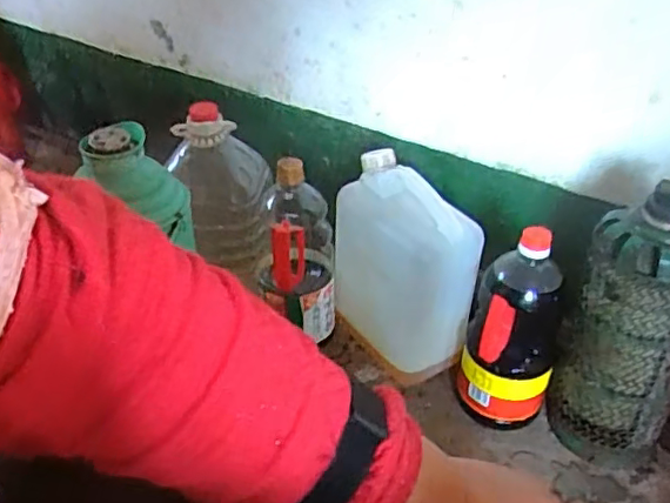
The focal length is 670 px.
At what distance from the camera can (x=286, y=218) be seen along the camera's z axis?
930 millimetres

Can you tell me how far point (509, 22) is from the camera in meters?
0.90

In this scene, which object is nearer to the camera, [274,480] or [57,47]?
[274,480]

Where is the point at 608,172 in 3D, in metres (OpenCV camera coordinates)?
(0.372, -0.108, 0.914)

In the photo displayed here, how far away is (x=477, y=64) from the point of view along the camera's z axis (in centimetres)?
96.0

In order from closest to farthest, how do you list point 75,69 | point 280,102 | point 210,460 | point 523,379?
1. point 210,460
2. point 523,379
3. point 280,102
4. point 75,69

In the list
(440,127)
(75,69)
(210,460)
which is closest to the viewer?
(210,460)

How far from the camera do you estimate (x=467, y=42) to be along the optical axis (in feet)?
3.09

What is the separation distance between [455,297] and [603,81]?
344 mm

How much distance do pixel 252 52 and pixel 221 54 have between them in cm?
6.5

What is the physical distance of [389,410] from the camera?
33.4cm

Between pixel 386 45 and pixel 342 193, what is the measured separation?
0.25 m

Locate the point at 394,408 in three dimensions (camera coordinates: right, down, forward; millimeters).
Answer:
(30, 79, 338)

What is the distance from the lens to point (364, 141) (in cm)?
110.6

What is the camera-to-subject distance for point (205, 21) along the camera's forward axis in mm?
1159

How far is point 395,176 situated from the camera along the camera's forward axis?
34.57 inches

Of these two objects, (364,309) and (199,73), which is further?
(199,73)

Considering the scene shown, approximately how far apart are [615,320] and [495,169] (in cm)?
32.7

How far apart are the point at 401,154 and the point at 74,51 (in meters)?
0.75

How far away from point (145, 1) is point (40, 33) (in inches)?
13.32

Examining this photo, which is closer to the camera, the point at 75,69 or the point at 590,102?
the point at 590,102

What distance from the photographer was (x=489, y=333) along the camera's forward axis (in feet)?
2.69

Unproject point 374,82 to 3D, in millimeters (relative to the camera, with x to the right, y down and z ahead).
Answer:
(62, -266, 1057)
